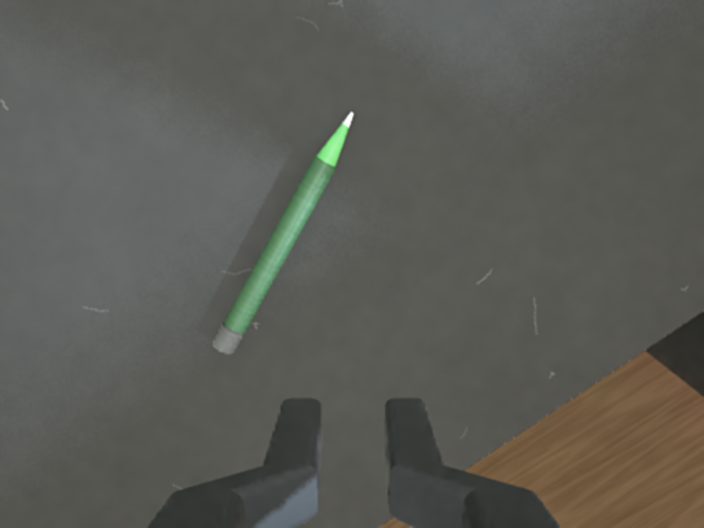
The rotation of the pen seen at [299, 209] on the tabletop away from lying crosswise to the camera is 60°.
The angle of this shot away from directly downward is 19°.
